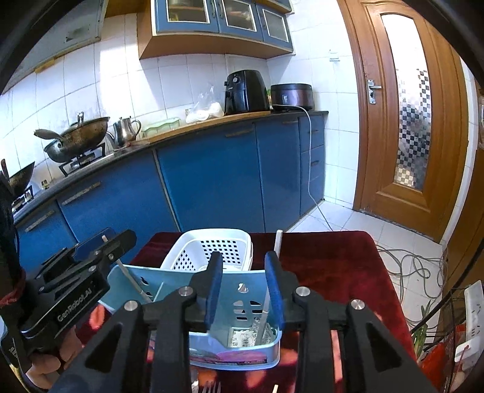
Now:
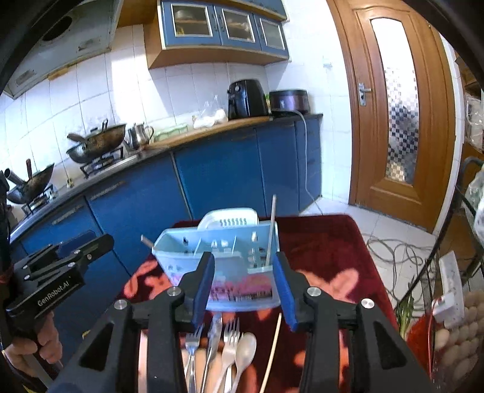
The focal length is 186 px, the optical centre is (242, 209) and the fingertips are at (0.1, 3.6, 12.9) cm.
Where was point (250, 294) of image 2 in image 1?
[236, 362]
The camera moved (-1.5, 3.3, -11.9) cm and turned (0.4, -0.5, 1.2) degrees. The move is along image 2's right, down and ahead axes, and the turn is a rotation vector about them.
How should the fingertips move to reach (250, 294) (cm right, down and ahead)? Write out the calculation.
Match in image 1: (236, 362)
Lens distortion: too large to triangulate
Estimated depth ≈ 27.2 cm
Right of the camera ≈ 1.3 cm
Down from the camera ≈ 13.3 cm
From the fingertips = (right, down, depth) - fingertips = (1.3, 13.3, 27.2) - (0.1, 3.6, 12.9) = (1.2, 9.7, 14.3) cm
Between the fingers? no
